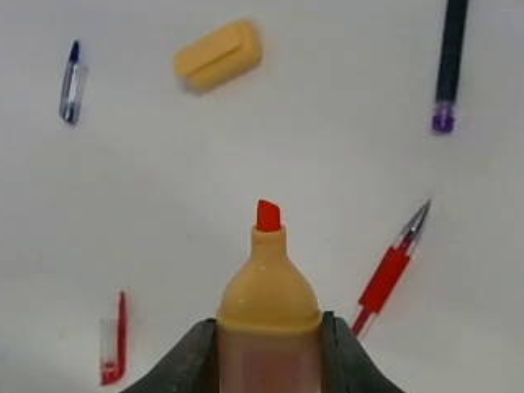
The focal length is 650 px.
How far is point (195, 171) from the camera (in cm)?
33.8
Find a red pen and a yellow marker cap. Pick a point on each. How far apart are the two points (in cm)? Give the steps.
Red pen: at (392, 267), depth: about 27.9 cm
Yellow marker cap: at (223, 54), depth: about 32.2 cm
Gap in the image plane: about 13.0 cm
Depth gap = 32.2 - 27.9 = 4.3 cm
Straight-line distance = sqrt(gap in the image plane^2 + depth gap^2) = sqrt(13.0^2 + 4.3^2) = 13.7 cm
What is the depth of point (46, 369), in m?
0.37
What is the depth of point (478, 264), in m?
0.27
